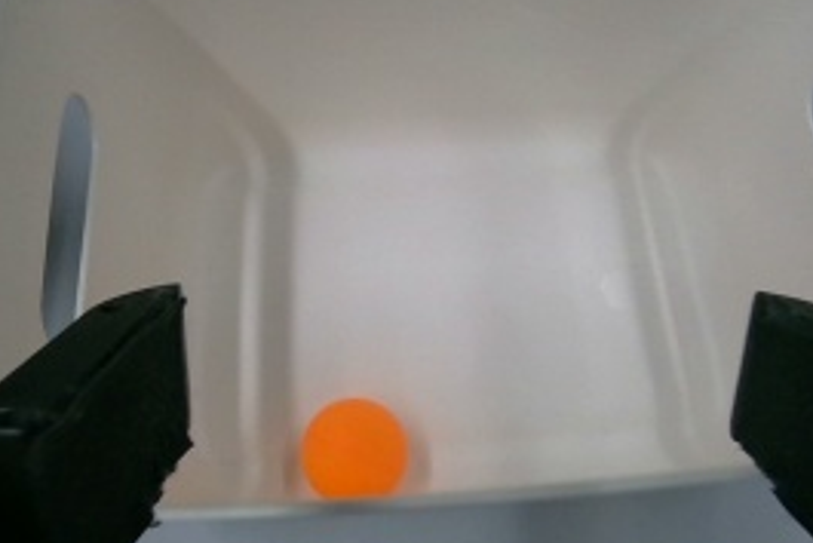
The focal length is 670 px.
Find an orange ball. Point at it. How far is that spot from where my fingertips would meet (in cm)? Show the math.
Where the fingertips would meet: at (447, 308), depth: about 11.2 cm
Orange ball: at (354, 452), depth: about 25.0 cm
Forward = object depth - fingertip depth = 25.0 - 11.2 = 13.8 cm
Right of the fingertips: about -2.4 cm
Down from the fingertips: about 6.2 cm
Straight-line distance = sqrt(forward^2 + right^2 + down^2) = sqrt(13.8^2 + (-2.4)^2 + 6.2^2) = 15.3 cm
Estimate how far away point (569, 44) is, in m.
0.283
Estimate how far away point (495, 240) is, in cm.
31.6
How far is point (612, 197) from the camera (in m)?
0.325
